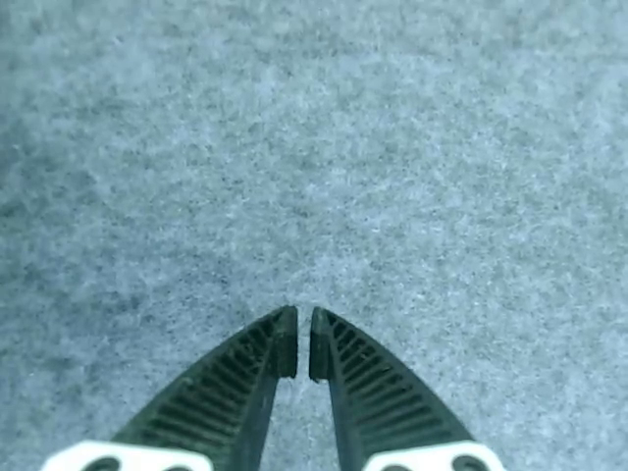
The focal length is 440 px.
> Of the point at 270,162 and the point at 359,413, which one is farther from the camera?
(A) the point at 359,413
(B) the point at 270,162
B
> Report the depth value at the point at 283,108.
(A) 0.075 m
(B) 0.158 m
B
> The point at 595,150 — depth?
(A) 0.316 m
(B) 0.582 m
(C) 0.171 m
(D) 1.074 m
C
